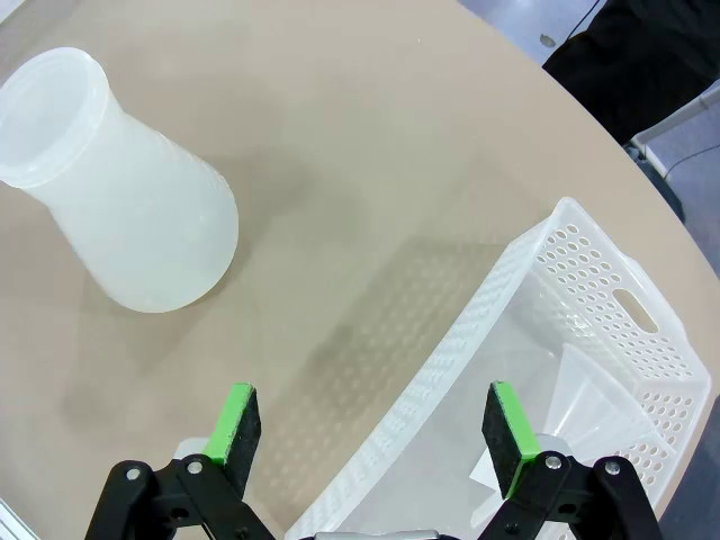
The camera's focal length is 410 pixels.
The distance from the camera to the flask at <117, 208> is 0.130 meters.
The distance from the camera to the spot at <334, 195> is 0.274 meters.
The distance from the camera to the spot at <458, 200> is 0.292 meters.
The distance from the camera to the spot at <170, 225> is 0.168 meters.
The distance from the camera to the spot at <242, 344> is 0.251 meters.
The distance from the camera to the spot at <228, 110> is 0.268 meters.
